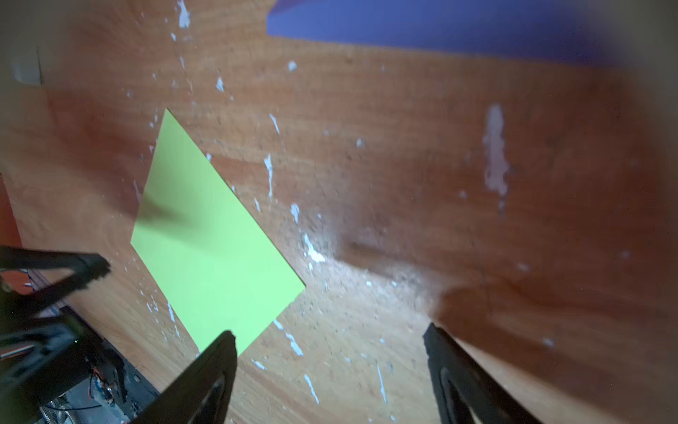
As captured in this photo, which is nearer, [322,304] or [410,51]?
[410,51]

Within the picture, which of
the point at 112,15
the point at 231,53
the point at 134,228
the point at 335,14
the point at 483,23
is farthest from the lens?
the point at 134,228

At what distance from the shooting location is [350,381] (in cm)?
13.4

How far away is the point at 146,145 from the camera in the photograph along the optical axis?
18.4 centimetres

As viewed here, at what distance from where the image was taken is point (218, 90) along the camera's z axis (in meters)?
0.136

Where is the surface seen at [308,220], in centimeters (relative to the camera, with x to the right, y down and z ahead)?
(-1.2, 0.7, 12.5)

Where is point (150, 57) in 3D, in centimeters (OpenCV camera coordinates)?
(-12.2, -9.3, 15.9)

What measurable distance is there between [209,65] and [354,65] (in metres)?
0.090

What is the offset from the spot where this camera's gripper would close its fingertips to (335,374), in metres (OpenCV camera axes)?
(0.002, 0.041, 0.043)

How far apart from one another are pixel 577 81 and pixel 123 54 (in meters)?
0.257

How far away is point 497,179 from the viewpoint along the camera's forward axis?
8.3cm

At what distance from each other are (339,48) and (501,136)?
70mm

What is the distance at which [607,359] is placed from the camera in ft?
0.258

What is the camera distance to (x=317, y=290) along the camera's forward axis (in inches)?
5.19

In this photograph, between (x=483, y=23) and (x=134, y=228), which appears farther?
(x=134, y=228)

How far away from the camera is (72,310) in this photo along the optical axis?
38.9 cm

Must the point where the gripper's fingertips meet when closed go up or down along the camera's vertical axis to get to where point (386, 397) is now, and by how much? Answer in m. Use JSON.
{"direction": "down", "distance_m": 0.043}

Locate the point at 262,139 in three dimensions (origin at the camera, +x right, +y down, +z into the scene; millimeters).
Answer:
(-37, -34, 128)

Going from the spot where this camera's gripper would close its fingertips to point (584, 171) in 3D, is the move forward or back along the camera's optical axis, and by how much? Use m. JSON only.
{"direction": "back", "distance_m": 0.023}

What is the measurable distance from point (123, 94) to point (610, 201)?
0.282 metres

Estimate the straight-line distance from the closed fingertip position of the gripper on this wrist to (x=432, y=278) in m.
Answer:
0.048

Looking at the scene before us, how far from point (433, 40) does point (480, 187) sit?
5.1 centimetres

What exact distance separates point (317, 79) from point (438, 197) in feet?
0.231

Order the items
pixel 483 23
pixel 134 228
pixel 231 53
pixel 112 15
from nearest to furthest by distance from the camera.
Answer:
pixel 483 23
pixel 231 53
pixel 112 15
pixel 134 228

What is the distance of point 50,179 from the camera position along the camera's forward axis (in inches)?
12.21

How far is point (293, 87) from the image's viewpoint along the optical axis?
0.113 meters
